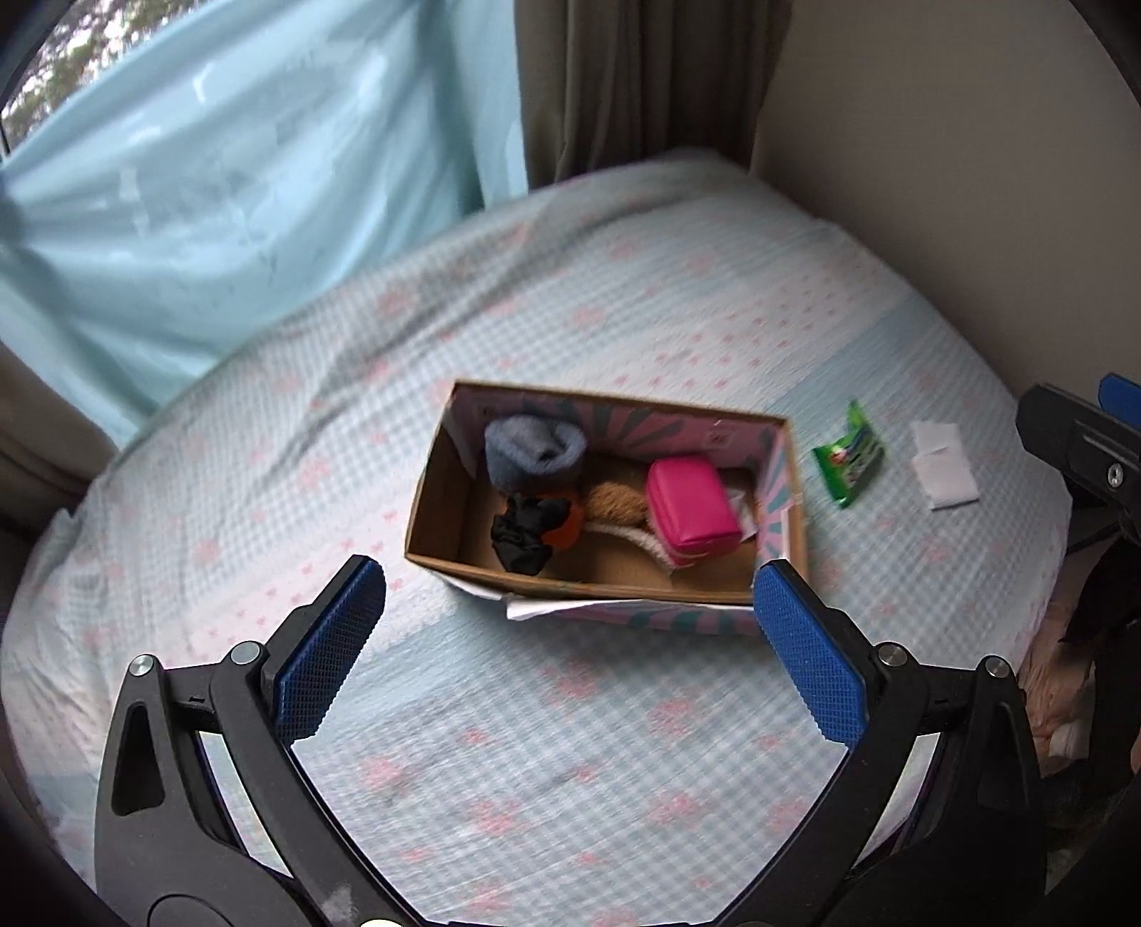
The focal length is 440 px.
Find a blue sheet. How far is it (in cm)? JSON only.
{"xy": [267, 149], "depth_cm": 51.6}
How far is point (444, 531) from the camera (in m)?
0.39
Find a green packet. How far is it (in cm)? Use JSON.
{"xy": [849, 461], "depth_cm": 41.2}
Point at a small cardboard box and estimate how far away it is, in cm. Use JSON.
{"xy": [754, 468], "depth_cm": 44.1}
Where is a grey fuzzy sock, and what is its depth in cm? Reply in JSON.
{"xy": [533, 455], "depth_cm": 37.3}
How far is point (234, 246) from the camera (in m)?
0.60
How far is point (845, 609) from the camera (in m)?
0.37
